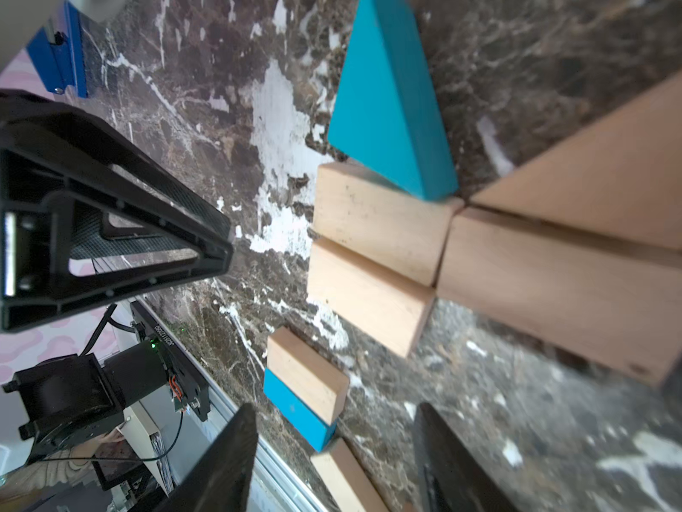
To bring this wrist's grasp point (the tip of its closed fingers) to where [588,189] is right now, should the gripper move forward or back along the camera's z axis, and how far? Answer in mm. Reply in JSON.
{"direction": "back", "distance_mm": 31}

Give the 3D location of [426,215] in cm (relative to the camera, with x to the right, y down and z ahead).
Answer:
(3.0, -1.3, 10.1)

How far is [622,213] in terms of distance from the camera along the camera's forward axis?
62 mm

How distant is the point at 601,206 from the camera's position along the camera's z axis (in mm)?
64

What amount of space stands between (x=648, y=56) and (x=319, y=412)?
192mm

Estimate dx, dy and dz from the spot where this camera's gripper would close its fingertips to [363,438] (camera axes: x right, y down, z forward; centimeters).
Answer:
(1.6, 5.7, 8.6)

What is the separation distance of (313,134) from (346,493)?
205 mm

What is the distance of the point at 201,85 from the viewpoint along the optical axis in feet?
0.596

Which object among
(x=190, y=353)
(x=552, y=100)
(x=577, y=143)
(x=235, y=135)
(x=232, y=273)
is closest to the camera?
(x=577, y=143)

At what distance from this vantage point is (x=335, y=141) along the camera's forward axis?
97mm

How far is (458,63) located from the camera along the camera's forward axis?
9.5 centimetres

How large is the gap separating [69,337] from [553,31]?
0.808 meters

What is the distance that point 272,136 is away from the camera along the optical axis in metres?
0.156

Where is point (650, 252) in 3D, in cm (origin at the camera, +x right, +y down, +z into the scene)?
(7.9, -0.1, 7.5)

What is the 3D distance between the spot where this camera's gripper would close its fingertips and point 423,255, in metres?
0.061

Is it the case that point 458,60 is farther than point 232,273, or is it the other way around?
point 232,273

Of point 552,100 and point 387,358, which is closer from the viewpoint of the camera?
point 552,100

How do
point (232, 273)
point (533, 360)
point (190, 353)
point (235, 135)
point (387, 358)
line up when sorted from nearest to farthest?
point (533, 360), point (387, 358), point (235, 135), point (232, 273), point (190, 353)

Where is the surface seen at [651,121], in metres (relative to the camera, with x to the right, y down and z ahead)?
(0.059, -0.024, 0.056)

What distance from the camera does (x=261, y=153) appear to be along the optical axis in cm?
16.6

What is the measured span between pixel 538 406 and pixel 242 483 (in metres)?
0.107

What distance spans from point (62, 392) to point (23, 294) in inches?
12.23

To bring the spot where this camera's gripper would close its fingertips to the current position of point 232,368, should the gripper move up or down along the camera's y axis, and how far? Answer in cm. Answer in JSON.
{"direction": "down", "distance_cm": 5.4}

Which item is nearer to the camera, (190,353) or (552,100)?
(552,100)

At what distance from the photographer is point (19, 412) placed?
262 millimetres

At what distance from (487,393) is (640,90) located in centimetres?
10.3

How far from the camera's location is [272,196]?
171 mm
